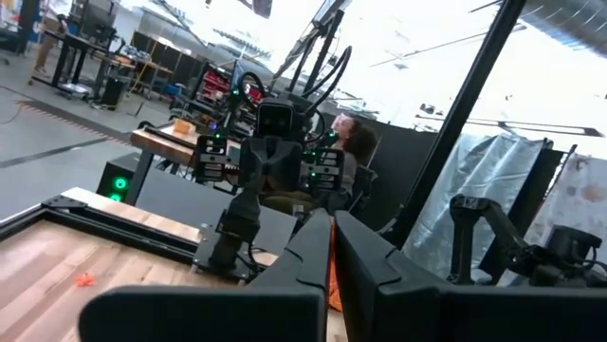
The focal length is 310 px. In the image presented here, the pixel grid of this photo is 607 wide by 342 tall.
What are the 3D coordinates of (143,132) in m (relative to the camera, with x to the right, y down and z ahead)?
(-0.882, -0.223, 1.665)

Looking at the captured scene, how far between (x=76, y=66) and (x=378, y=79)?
4913mm

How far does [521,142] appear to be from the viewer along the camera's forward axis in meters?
2.271

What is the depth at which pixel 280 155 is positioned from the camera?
1.180 feet

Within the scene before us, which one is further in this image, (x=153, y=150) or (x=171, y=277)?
(x=153, y=150)

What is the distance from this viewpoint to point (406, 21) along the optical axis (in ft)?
13.849

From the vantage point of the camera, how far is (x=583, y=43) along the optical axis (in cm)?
239.8

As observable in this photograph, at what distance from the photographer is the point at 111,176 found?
6.648 feet

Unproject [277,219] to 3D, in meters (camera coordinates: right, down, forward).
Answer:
(-0.157, 0.259, 1.725)

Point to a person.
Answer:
(353, 142)

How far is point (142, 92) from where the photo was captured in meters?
5.144

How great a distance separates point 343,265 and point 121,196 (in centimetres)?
231.3

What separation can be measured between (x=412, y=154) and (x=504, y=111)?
4.527 feet

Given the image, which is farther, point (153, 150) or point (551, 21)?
point (551, 21)

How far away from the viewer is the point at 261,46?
16.577ft

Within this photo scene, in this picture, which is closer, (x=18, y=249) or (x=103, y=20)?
(x=18, y=249)

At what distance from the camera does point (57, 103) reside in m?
4.470

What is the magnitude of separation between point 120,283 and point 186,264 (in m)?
0.150
